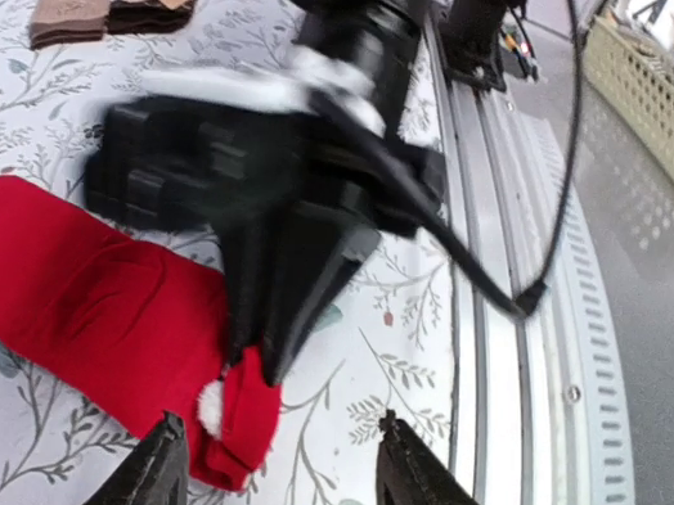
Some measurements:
Can you tell me whether the tan sock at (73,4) is more than 40 inches from the gripper's fingertips in a straight line?
=> No
moving the gripper right: does that increase its distance from the red sock roll?
=> Yes
quick depth q: does the red sock roll need to go farther from the cam or closer to the cam to get to the tan sock?
=> Farther
Answer down or up: on screen, which way is the red sock roll from the tan sock?
=> Down
